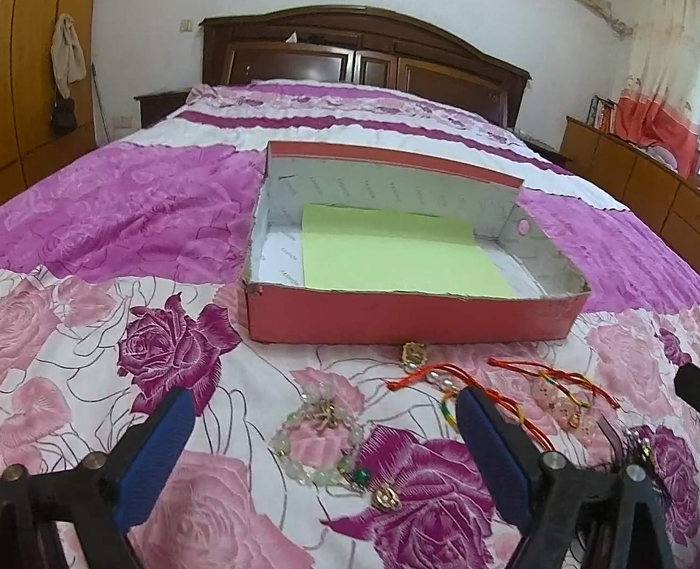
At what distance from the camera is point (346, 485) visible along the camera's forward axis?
136mm

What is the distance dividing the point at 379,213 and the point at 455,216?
86 mm

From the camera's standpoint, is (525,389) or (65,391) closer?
(65,391)

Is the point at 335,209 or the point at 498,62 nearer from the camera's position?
the point at 335,209

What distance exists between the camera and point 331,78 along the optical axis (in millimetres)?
1623

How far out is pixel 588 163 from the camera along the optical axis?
1724mm

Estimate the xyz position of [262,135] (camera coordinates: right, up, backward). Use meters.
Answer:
(-0.188, 0.334, -0.671)

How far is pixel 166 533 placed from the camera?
0.315ft

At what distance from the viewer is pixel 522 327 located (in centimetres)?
22.7

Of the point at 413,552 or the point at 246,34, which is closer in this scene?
the point at 413,552

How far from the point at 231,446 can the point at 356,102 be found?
1.407 meters

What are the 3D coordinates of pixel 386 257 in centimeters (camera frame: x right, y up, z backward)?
(3.3, 2.5, -30.0)

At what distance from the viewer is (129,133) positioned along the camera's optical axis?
1.735 m

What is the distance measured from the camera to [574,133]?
1834 mm

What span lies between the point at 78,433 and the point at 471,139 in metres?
1.231

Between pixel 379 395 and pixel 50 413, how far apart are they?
0.644 feet

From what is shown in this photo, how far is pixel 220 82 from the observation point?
5.027ft

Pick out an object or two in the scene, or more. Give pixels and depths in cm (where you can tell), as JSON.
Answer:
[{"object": "red cardboard box", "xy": [409, 316], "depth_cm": 19.9}, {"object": "pale bead bracelet", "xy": [322, 443]}]
